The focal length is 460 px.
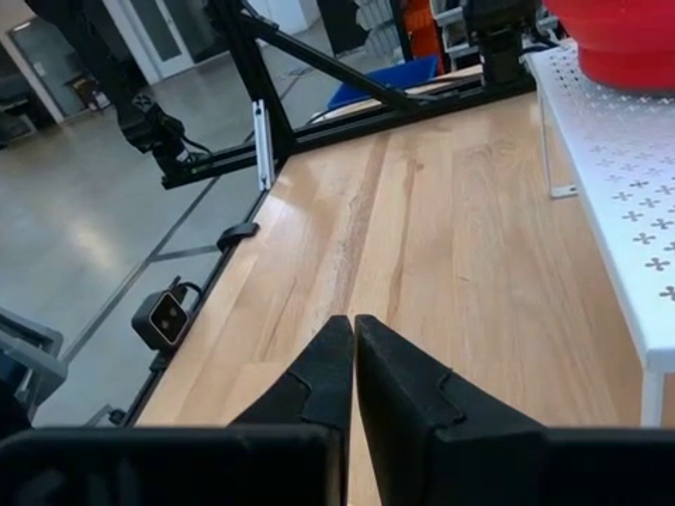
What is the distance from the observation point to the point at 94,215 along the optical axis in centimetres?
382.2

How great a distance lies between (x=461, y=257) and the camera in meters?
0.424

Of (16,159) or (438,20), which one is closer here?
(438,20)

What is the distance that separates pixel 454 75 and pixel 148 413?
70.2cm

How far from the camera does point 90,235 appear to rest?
346.7cm

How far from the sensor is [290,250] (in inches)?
21.22

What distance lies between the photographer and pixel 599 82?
282 millimetres

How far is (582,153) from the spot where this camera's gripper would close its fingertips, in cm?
19.8

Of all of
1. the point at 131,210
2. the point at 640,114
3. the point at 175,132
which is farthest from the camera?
the point at 131,210

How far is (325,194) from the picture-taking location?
0.627m

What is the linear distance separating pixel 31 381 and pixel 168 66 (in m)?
5.616

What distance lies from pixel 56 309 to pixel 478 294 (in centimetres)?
294.1

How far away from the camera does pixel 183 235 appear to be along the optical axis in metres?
2.857

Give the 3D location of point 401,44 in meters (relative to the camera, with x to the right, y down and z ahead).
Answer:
(0.383, -1.270, 2.790)

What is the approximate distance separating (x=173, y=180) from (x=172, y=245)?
2053mm

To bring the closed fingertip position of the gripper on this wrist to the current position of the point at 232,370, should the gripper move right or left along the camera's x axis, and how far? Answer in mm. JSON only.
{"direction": "left", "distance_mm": 99}

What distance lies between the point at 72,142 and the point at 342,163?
582.5cm

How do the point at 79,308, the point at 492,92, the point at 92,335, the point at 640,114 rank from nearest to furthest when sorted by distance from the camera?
the point at 640,114, the point at 492,92, the point at 92,335, the point at 79,308

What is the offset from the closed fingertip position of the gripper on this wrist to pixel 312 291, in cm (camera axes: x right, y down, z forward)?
(-2.8, 2.0, 35.1)

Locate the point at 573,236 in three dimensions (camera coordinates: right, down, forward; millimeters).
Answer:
(198, -14, 397)

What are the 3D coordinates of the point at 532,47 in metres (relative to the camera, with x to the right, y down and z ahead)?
(0.279, -0.297, 0.673)

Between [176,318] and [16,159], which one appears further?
[16,159]

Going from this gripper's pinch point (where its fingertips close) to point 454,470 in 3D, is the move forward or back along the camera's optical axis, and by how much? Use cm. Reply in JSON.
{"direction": "back", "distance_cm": 6.0}

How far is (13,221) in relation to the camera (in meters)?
4.460

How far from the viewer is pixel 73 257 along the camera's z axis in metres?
3.217

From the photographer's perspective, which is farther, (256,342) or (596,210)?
(256,342)

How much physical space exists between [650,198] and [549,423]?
0.145 metres
